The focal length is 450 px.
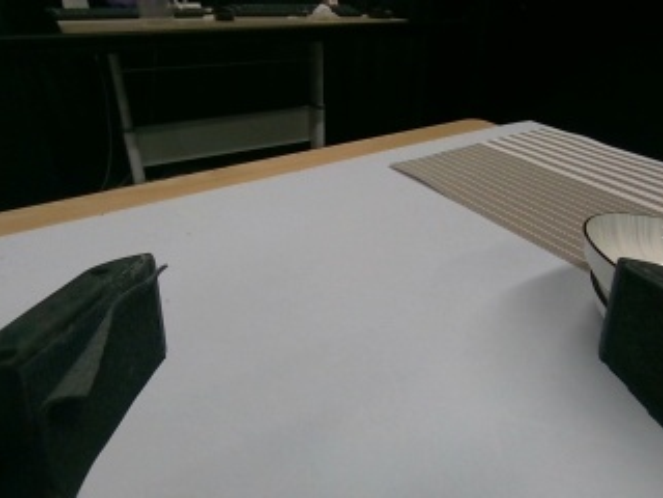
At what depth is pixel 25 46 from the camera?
38.86 inches

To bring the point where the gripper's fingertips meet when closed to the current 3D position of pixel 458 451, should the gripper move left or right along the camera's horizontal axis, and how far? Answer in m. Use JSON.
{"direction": "right", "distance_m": 0.048}

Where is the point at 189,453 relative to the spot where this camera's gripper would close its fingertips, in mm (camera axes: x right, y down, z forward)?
(-75, 85, 90)

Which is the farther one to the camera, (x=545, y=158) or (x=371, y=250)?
(x=545, y=158)

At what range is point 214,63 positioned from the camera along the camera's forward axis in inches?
63.95

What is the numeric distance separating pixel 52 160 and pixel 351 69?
3.729 ft

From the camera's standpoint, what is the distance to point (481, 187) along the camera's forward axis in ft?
1.516

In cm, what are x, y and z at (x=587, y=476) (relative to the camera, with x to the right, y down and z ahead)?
(11.5, 10.2, 19.8)

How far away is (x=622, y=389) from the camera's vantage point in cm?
24.1

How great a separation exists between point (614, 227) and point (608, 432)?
0.158m

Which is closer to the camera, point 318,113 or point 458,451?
point 458,451

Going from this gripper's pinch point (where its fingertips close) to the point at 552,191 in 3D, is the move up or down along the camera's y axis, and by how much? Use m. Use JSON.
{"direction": "up", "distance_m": 0.066}

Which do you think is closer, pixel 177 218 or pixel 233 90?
pixel 177 218

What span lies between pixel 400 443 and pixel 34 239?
0.330 metres

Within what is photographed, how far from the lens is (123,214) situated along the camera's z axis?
1.333 ft

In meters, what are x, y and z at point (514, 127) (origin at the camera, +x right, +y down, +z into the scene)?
(0.262, -0.173, 0.636)

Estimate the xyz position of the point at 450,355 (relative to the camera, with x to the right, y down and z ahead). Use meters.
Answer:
(0.070, 0.062, 0.261)

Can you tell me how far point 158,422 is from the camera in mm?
217

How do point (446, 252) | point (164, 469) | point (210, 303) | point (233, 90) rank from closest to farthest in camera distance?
point (164, 469) < point (210, 303) < point (446, 252) < point (233, 90)

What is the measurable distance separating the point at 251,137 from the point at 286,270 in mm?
1554

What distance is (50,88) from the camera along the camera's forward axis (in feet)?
4.636

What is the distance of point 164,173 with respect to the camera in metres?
1.695

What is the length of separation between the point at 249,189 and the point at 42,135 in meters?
1.228

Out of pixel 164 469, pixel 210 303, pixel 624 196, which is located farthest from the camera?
pixel 624 196

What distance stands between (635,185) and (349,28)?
1.028 metres

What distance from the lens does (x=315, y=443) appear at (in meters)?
0.210

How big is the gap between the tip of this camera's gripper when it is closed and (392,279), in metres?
0.216
